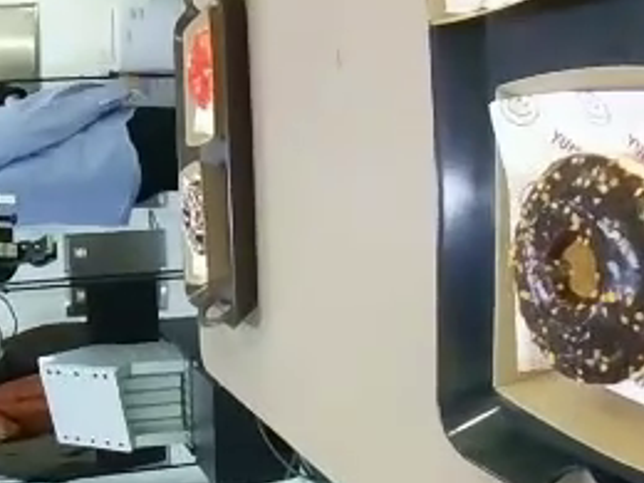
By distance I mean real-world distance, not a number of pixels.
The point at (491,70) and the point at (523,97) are 9 cm apart.
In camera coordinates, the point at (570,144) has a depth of 37 cm.
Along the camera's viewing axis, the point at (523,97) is 39 cm out.
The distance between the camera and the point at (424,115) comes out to 57 cm.
